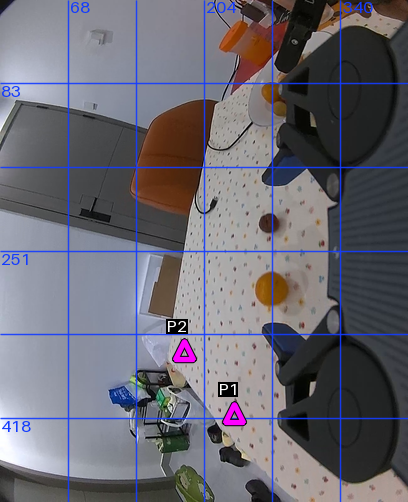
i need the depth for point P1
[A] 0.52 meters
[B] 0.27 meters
B
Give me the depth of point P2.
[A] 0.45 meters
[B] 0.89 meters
A
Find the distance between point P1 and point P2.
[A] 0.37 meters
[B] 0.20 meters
B
